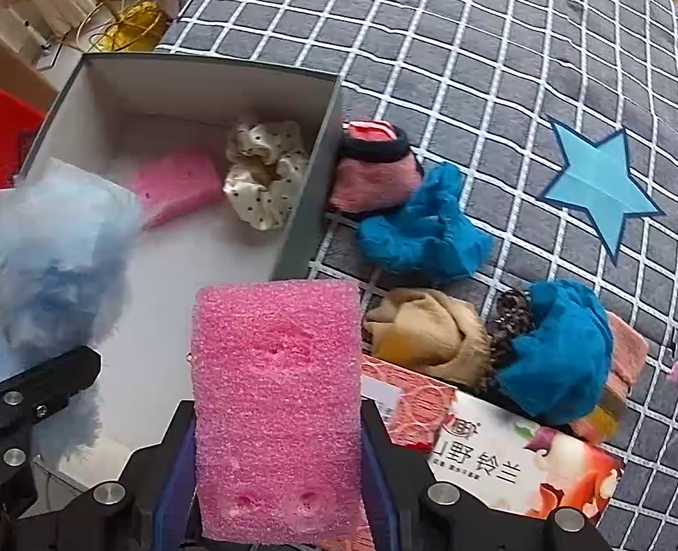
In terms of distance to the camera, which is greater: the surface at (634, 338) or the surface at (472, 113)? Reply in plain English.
Comparing the surface at (472, 113) and the surface at (634, 338), the more distant object is the surface at (472, 113).
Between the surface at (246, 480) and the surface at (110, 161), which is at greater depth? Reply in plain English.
Comparing the surface at (110, 161) and the surface at (246, 480), the more distant object is the surface at (110, 161).
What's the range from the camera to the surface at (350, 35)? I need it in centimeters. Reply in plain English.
From the lens, the surface at (350, 35) is about 36.0cm away.
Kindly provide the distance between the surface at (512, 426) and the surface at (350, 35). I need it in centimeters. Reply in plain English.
Going straight from the surface at (512, 426) to the surface at (350, 35) covers 34.8cm.
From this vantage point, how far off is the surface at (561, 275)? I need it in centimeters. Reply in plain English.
The surface at (561, 275) appears at a camera distance of 30.9cm.
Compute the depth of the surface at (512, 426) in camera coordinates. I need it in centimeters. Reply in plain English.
By my estimate, the surface at (512, 426) is 23.1cm from the camera.
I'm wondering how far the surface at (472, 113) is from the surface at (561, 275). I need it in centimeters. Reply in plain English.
The surface at (561, 275) and the surface at (472, 113) are 15.2cm apart.
